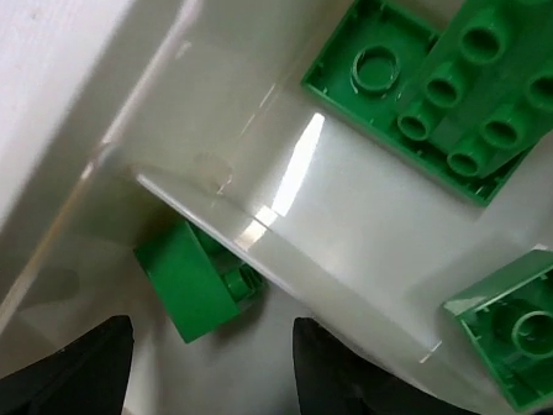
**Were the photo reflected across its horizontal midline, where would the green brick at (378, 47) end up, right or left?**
right

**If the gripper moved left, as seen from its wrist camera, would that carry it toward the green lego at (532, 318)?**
no

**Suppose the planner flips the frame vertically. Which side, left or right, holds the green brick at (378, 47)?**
right

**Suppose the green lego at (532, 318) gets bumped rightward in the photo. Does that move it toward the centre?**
no

